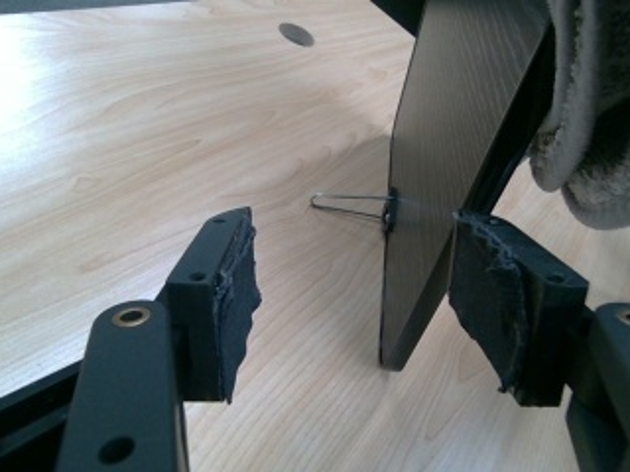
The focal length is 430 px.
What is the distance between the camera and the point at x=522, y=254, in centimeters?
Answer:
8.1cm
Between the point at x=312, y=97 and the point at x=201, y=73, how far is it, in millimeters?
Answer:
121mm
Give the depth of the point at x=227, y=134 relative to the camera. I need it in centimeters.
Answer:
37.5cm
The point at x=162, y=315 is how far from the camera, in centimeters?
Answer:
7.0cm
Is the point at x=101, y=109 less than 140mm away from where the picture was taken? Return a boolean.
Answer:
false
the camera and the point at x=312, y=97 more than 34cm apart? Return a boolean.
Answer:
true
